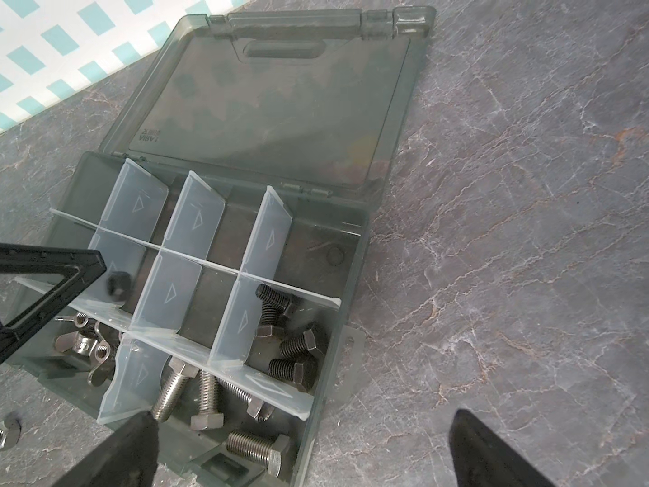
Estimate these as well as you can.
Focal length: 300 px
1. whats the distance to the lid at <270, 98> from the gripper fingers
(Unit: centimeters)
roughly 30.6 cm
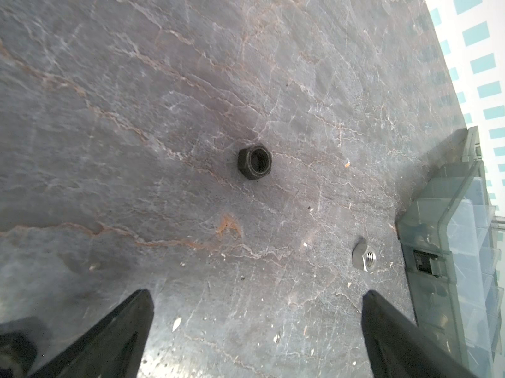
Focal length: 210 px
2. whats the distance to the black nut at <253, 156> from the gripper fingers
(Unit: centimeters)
roughly 8.4 cm
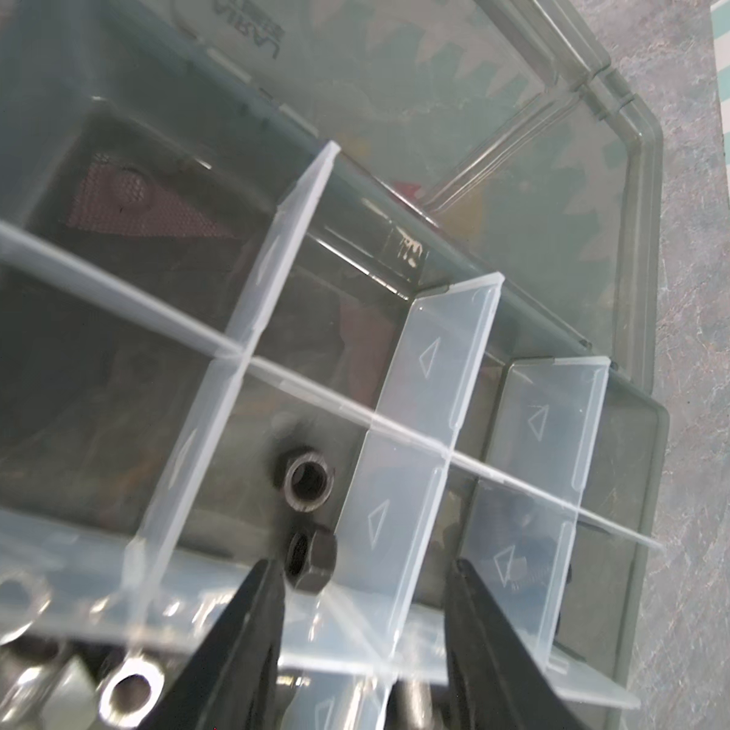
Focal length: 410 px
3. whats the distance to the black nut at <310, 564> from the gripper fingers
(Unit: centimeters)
roughly 5.9 cm
